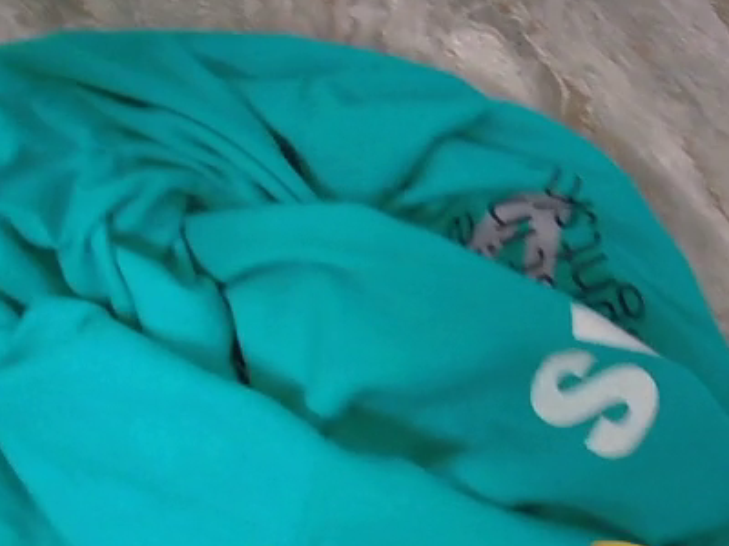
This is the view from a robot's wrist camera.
Given 19 inches, is pixel (675,150) nearer the camera than that? Reply YES or NO.
YES.
Relative to the camera, is pixel (195,461) farther off than pixel (263,6)? Reply YES or NO.
NO.
For pixel (301,215) and pixel (350,17), whose distance to the camera is larger?
Pixel (350,17).
Estimate the distance between the camera and the white lettering seen at (593,394). [inches]
7.4 inches.
How far is pixel (139,394) from where the picture was taken? [inches]
8.0 inches.
Judging from the image, how far is pixel (350,17) from the white lettering seen at (593,394)? [inches]
8.1 inches.
Checking: how far is pixel (263,6) from pixel (633,499)? [inches]
10.0 inches.
how far away is pixel (633,499) from the camera in this shot
[inches]
7.6 inches.
